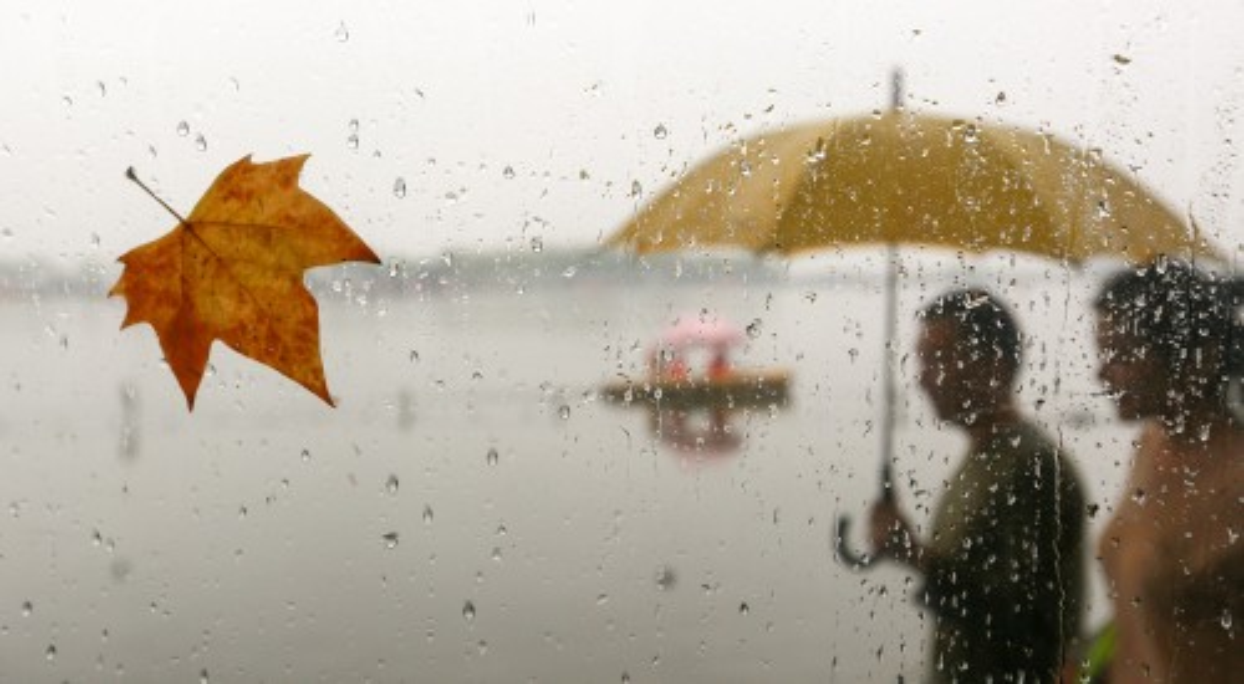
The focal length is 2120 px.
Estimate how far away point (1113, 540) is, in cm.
364.7
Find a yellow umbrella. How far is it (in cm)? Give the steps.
Position in the image: (911, 205)
Opposite edges: (613, 235), (1220, 254)
Apparent span = √((1220 − 613)² + (254 − 235)²) = 607 px
Physical span ≈ 103.0 cm
Distance = focal length × physical span / apparent span = 2120 × 103.0 / 607 = 359.7 cm
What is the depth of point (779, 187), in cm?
359.1
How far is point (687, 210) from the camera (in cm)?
357.0
